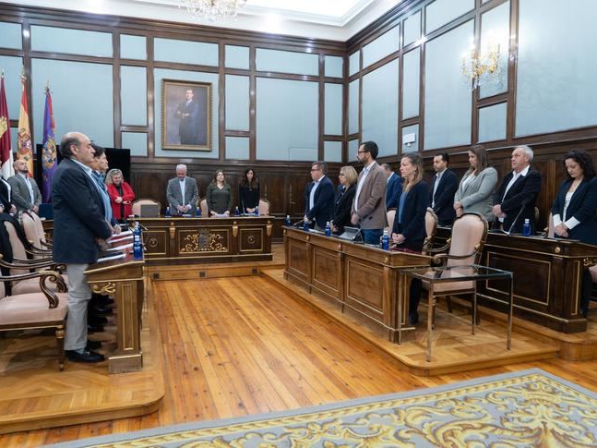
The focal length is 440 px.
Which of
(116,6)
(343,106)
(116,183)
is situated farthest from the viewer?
(343,106)

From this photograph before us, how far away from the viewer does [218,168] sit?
860 centimetres

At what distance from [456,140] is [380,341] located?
3.96 m

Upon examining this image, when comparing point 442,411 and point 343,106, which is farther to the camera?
point 343,106

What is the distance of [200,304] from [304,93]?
5775 mm

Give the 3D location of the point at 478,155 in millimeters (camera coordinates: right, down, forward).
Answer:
(1848, -702, 4613)

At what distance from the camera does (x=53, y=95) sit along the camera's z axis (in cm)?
758

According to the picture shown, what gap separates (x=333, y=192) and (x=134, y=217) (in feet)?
9.80

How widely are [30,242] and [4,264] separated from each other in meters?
0.81

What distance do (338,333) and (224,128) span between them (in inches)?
230

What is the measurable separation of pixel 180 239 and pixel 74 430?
4.19 m

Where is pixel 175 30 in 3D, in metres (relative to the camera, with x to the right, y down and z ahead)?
(-2.28, -3.60, 8.18)

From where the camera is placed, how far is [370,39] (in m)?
8.45

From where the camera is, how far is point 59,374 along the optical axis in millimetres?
2717

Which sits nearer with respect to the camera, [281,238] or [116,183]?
[116,183]

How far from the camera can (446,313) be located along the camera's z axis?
13.9ft

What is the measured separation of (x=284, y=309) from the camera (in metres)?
4.56

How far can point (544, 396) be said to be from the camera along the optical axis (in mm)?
2660

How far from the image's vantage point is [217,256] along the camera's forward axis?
6469mm

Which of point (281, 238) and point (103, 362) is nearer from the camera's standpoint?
point (103, 362)

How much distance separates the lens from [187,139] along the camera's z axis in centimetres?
839

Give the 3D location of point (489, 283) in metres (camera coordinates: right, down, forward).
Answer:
(1.78, 0.55, 4.19)

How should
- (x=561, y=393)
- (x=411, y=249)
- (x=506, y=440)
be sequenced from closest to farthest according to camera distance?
(x=506, y=440)
(x=561, y=393)
(x=411, y=249)
